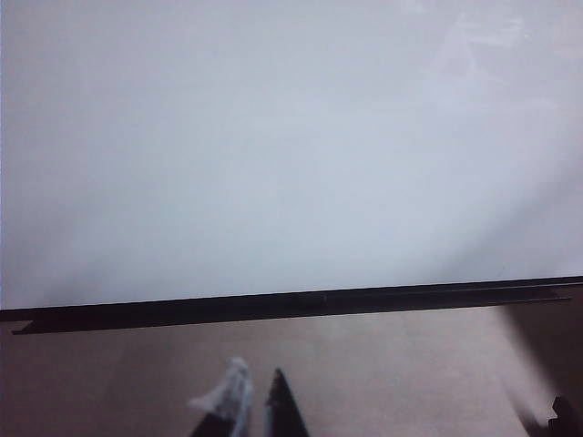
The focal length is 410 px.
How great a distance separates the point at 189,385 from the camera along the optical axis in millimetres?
913

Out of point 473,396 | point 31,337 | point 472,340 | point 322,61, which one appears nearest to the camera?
point 322,61

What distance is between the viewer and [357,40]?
0.356 meters

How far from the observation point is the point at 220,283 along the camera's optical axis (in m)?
0.475

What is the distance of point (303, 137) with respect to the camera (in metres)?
0.396

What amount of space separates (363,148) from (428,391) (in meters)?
1.017

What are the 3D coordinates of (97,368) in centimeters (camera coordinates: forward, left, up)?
(80.4, 39.1, -28.8)

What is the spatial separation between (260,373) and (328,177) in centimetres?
100.8

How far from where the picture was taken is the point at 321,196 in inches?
16.72

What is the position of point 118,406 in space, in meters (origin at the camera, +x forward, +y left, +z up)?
(0.876, 0.380, -0.394)

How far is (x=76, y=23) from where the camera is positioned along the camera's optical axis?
1.128 feet

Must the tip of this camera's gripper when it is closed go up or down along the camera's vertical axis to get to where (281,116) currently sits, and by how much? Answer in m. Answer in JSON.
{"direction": "up", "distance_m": 0.134}

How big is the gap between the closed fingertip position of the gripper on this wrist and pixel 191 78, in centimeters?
32.9

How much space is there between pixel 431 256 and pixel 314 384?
0.894 m

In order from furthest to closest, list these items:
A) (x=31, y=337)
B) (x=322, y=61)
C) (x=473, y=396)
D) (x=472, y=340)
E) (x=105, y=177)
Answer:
1. (x=472, y=340)
2. (x=473, y=396)
3. (x=31, y=337)
4. (x=105, y=177)
5. (x=322, y=61)

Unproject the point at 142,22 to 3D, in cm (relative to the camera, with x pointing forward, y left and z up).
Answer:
(34.5, 13.0, 16.4)

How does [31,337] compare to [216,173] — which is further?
[31,337]

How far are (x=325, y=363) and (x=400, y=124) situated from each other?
105.8cm

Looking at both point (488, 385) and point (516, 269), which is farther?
point (488, 385)

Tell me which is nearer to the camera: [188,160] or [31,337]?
[188,160]

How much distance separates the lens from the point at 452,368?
4.134ft

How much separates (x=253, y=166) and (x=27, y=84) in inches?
8.26

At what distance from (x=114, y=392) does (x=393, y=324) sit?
913mm

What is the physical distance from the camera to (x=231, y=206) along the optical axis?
1.406 ft

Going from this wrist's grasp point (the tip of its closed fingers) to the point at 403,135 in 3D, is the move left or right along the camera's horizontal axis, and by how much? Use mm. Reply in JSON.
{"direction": "right", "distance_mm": 109}

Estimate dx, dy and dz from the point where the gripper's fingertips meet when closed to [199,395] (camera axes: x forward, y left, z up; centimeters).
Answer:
(79.2, 20.5, -33.8)

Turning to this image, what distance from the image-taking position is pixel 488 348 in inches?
52.12
